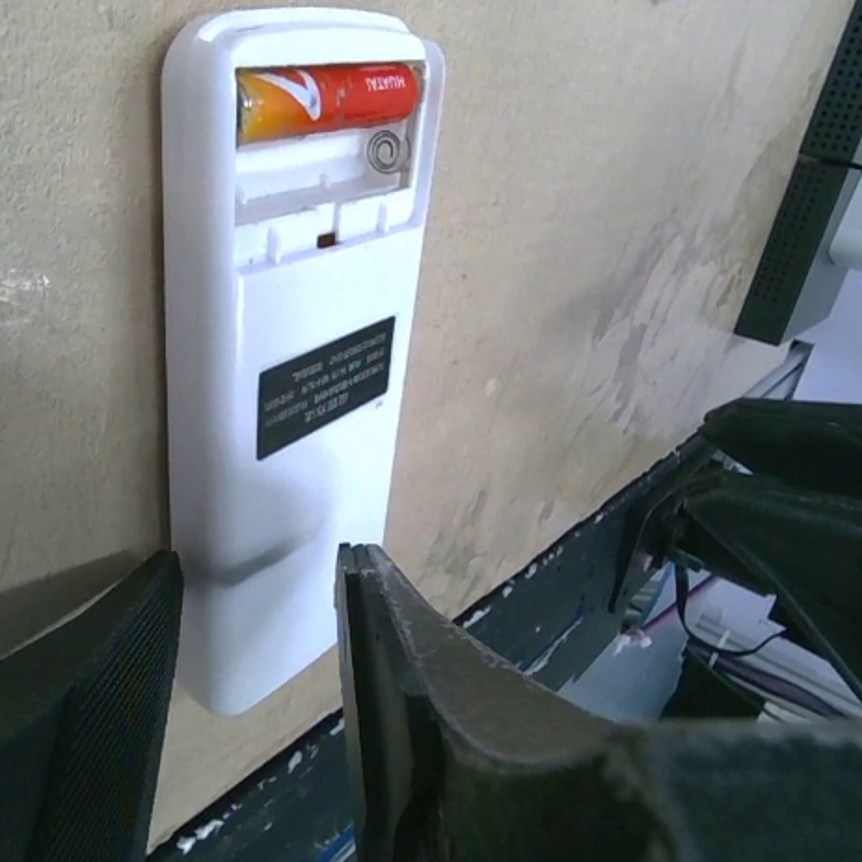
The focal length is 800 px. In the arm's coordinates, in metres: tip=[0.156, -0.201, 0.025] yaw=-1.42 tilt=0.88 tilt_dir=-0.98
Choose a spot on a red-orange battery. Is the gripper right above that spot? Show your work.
Red-orange battery: pixel (296, 99)
Spot straight below the gripper: (261, 550)
Error right in the image ≈ 0.009 m
Error up in the image ≈ 0.078 m
Image right, in the arm's axes = (cos(yaw), sin(yaw)) = (cos(-1.42), sin(-1.42)) = (0.150, -0.989)
Image up, in the arm's axes = (-sin(yaw), cos(yaw)) = (0.989, 0.150)
Move = error right · image right + error up · image up = 0.009 · (0.150, -0.989) + 0.078 · (0.989, 0.150) = (0.078, 0.003) m
New position = tip + move = (0.156, -0.201) + (0.078, 0.003) = (0.234, -0.198) m
Length of the move = √(0.078² + 0.003²) = 0.078 m
Lined up (within 0.02 m)? 0.078 ≥ 0.02, so no
